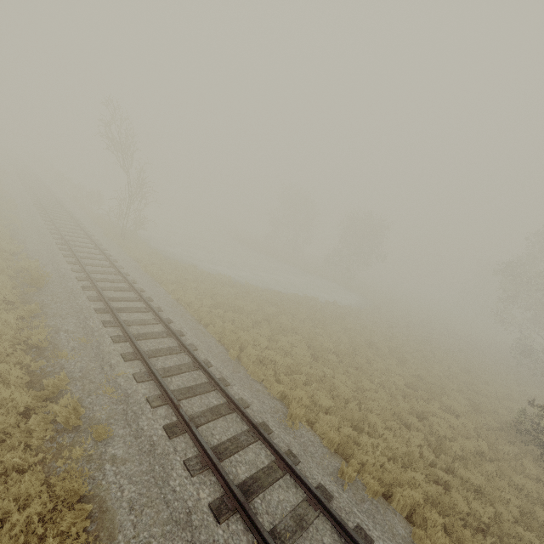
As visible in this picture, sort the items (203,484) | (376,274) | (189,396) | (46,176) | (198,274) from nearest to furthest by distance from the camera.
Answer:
(203,484), (189,396), (198,274), (46,176), (376,274)

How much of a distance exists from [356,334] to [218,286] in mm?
9929

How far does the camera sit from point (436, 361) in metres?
20.2

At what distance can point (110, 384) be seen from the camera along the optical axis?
7156 mm

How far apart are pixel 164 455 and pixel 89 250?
45.9 feet

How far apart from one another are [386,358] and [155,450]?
14917 mm

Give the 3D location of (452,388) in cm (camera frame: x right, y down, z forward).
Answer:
(1044, 671, 1573)

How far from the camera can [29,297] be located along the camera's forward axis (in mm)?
9867

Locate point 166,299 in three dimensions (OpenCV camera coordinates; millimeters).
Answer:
(-5201, 1358, 13367)

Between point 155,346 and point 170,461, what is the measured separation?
424cm

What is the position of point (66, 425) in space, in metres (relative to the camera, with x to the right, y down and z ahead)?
(-4.35, 3.25, 5.76)

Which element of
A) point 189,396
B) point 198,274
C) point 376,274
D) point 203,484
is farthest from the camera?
point 376,274

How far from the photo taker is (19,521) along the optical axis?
4344 mm

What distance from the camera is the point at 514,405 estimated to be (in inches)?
637

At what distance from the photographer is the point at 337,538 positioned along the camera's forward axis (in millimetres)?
5328

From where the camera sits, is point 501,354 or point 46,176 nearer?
point 501,354

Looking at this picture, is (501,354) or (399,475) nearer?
(399,475)

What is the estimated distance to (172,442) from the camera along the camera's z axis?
605 centimetres

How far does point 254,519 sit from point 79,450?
3.63m

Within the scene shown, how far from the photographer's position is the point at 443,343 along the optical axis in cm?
2525

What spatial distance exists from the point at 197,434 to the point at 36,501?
9.07 feet

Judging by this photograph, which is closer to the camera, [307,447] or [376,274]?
[307,447]
